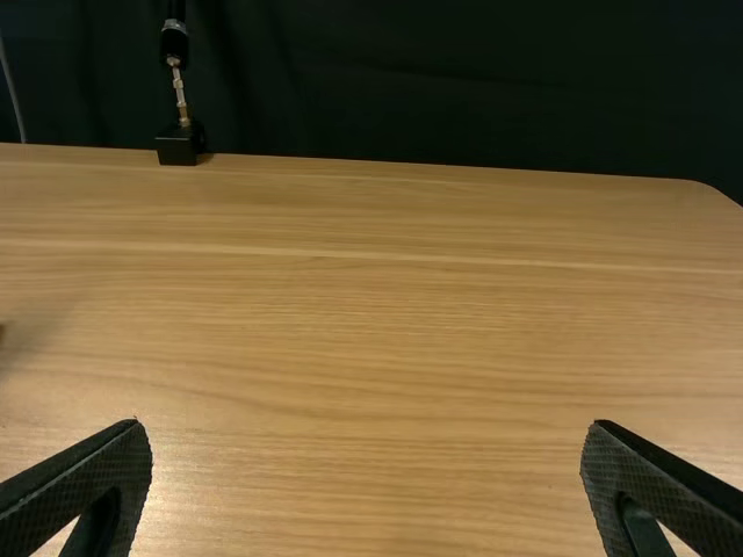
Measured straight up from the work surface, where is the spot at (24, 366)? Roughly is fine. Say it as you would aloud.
zero millimetres
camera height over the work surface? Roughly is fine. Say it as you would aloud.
two hundred twenty-nine millimetres
